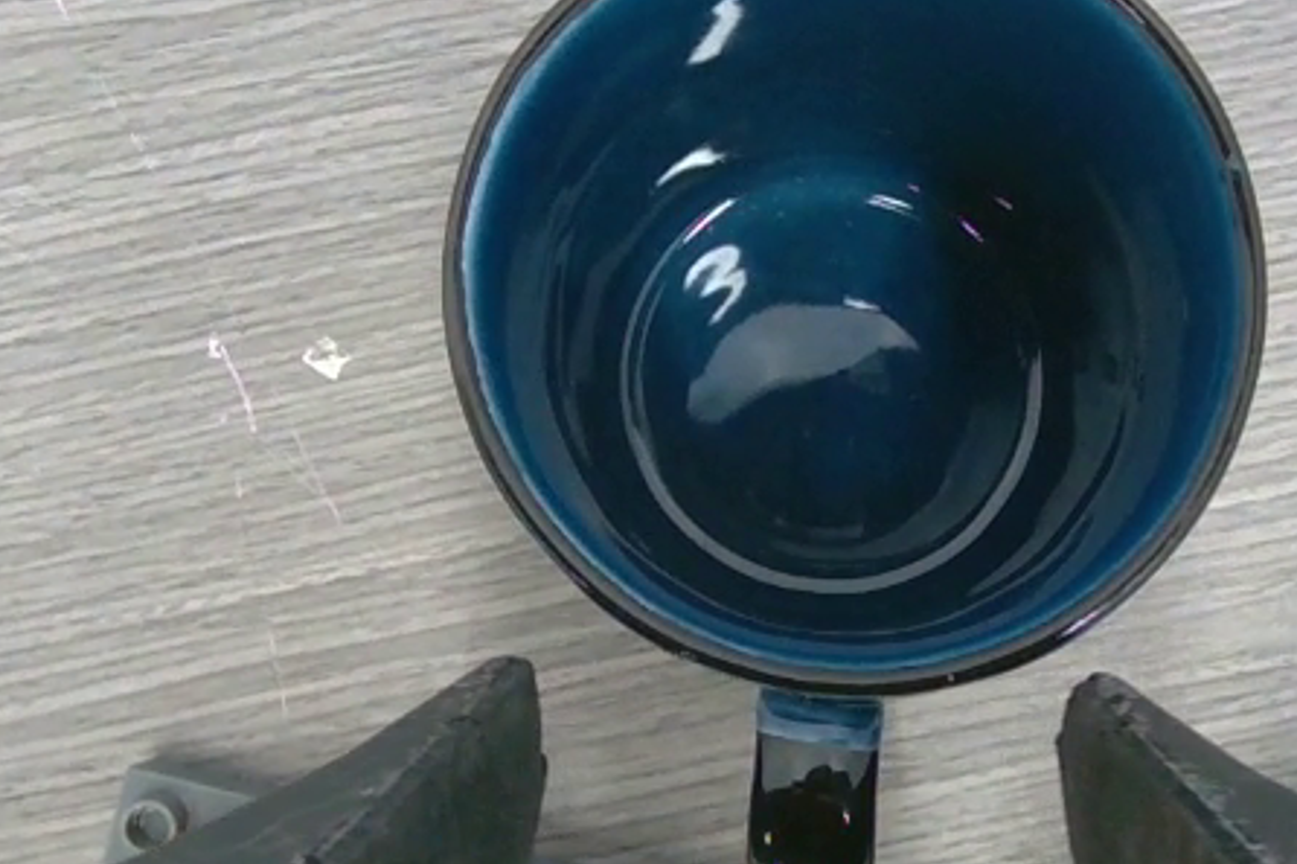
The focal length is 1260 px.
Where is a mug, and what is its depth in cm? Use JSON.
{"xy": [859, 254], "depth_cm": 19.7}
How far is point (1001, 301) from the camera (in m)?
0.192
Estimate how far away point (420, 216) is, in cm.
22.0
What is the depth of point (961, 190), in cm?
18.1
